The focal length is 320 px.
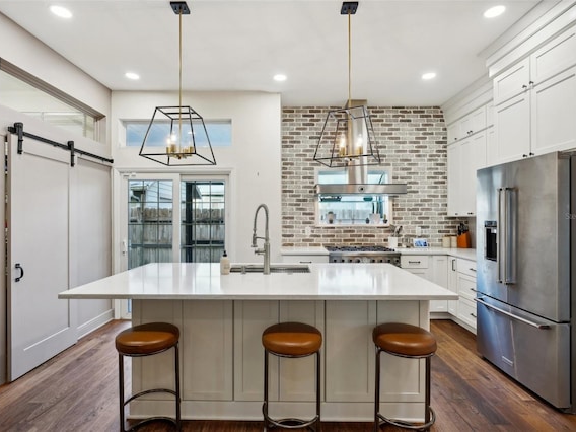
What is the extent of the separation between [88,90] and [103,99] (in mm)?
311

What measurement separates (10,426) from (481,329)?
12.9 ft

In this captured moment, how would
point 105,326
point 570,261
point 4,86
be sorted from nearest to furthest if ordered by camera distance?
point 570,261, point 4,86, point 105,326

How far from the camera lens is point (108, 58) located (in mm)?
3369

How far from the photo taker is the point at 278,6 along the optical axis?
2586 millimetres

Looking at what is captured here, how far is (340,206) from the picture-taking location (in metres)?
4.97

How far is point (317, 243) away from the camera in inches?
193

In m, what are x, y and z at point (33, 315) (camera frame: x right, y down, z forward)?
(-2.38, 0.93, 2.90)

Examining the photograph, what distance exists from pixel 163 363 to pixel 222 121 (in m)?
3.22

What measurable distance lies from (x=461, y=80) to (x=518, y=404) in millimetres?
3540

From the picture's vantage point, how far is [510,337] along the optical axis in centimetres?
278

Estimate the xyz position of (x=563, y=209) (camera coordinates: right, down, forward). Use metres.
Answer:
(1.95, -0.05, 2.33)

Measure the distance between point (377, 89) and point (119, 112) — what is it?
351cm

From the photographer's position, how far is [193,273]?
2500 mm

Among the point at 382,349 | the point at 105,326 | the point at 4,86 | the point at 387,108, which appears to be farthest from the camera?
the point at 387,108

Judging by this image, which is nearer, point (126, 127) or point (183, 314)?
point (183, 314)

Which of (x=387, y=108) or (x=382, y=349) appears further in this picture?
(x=387, y=108)

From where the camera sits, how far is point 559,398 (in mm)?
2345

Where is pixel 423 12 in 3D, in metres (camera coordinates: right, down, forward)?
(1.12, -1.69, 2.69)

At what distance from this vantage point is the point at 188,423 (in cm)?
217

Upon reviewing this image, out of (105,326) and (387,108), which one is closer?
(105,326)

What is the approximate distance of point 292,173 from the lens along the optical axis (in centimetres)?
489

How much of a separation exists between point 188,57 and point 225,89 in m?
0.92
